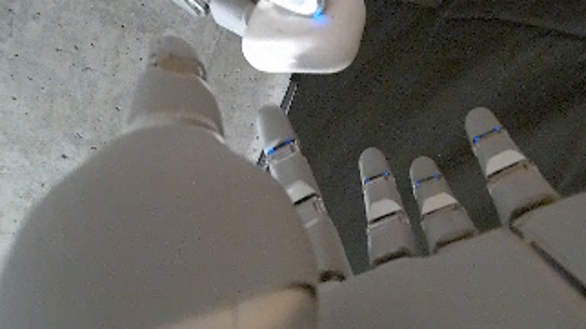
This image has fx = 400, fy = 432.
The depth at the point at (552, 42) is 49.8 cm.
Of the point at (115, 64) and the point at (224, 97), the camera is closer to the point at (115, 64).
Between the point at (525, 93) and the point at (437, 119), the one more in the foreground is the point at (525, 93).
In this image, the depth of the point at (184, 28) is roughly 85.2 cm.
From the viewpoint of this photo, the point at (344, 91) is 82.2 cm away.
